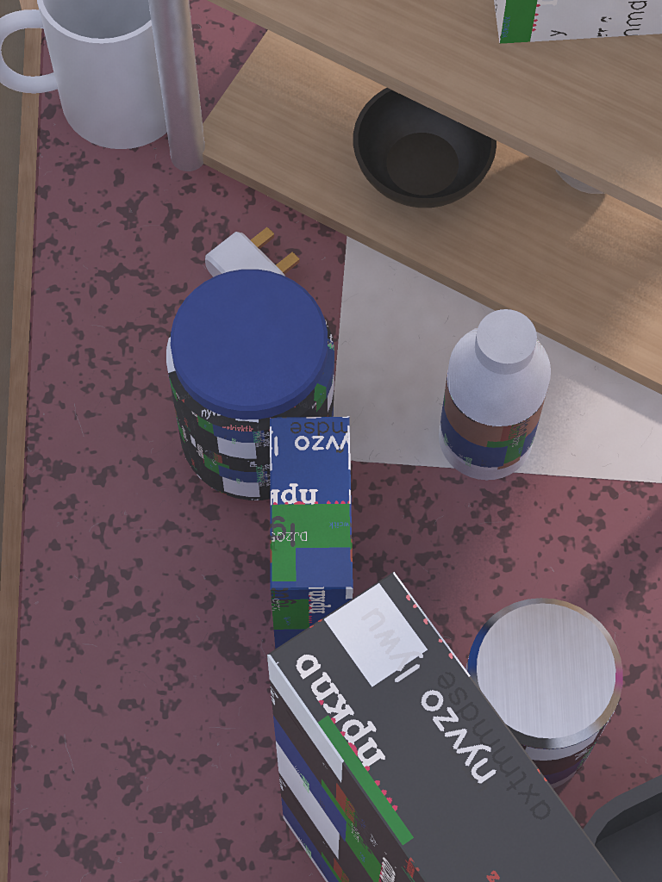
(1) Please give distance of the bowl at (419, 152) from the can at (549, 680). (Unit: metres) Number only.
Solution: 0.362
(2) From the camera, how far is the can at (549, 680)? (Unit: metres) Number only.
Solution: 0.890
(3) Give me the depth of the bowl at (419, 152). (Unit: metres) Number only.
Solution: 1.108
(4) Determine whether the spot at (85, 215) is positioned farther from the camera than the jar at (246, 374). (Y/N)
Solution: Y
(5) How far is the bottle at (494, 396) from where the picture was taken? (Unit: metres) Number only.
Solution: 0.955
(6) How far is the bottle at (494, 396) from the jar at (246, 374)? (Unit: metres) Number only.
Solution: 0.127
